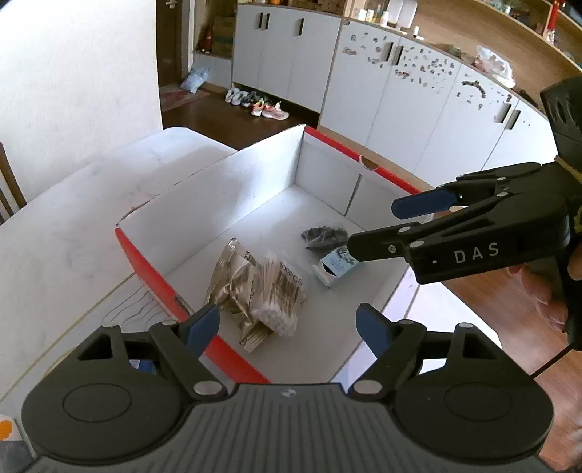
distance from camera to the point at column 206, row 90? (Unit: cm) Answer: 239.4 centimetres
Depth estimate for the point at column 514, row 350, please. (Unit: cm) Answer: 109.0 centimetres
The point at column 353, row 217 nearer to the lens than the point at column 220, row 120? (Y/N) Answer: Y
Work out how far the point at column 129, row 311 is from the camera's viewpoint. (Unit: cm) Answer: 27.4 centimetres
